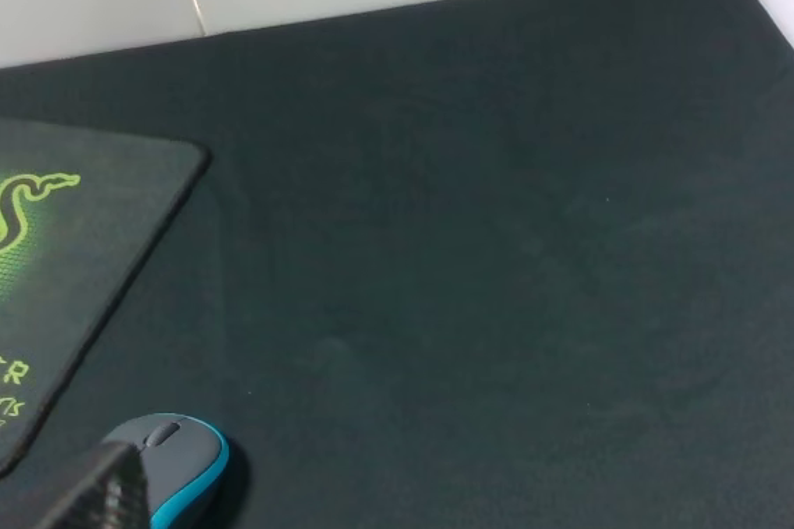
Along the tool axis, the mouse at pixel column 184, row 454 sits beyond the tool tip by 0.223 metres.
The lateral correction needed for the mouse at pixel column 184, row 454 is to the left.
